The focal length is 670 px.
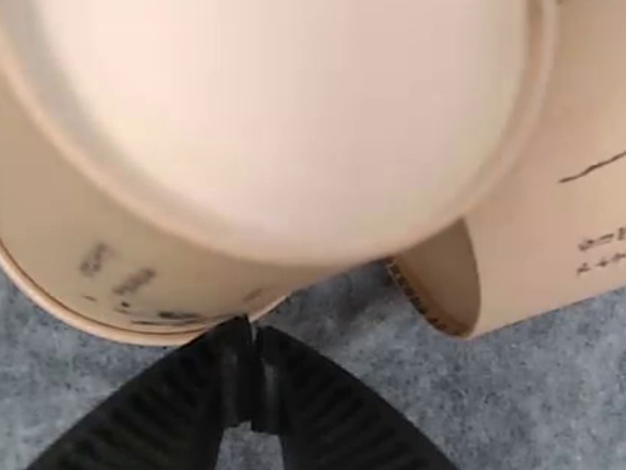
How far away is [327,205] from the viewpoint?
6.6cm

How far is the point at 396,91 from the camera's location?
0.228 ft

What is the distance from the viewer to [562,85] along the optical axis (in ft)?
0.355

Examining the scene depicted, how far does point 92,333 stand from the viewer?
0.134 metres

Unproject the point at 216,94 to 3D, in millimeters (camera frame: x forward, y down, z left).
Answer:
(64, -13, 9)

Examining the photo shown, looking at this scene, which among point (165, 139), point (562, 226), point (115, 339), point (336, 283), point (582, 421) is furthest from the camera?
point (582, 421)

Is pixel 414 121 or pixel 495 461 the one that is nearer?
pixel 414 121

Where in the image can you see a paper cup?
(52,238)

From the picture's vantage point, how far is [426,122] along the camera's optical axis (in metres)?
0.070

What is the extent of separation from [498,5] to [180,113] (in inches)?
1.47

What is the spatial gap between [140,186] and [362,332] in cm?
10.0

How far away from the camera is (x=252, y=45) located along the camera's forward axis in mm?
65

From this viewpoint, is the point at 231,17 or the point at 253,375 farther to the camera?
the point at 253,375

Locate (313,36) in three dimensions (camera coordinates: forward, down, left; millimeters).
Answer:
(67, -20, 0)

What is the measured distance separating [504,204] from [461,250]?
0.42 inches

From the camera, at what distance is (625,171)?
0.109 meters

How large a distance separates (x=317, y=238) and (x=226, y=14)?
0.023 m

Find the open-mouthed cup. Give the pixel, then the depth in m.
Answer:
[260, 45], 0.065 m

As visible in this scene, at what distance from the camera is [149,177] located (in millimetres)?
61
